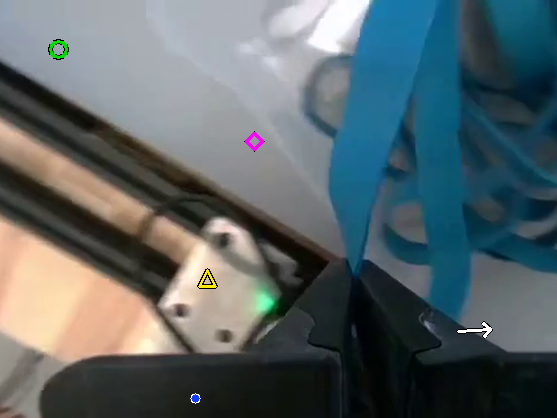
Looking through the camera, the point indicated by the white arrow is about 8.7 in away.
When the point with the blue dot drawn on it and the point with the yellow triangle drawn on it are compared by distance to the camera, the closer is the point with the blue dot drawn on it.
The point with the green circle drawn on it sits 8.3 in from the camera.
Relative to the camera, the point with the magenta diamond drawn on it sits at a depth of 8.1 in.
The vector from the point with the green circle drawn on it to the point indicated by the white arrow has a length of 11.6 in.
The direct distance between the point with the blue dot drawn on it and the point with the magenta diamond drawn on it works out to 7.0 in.
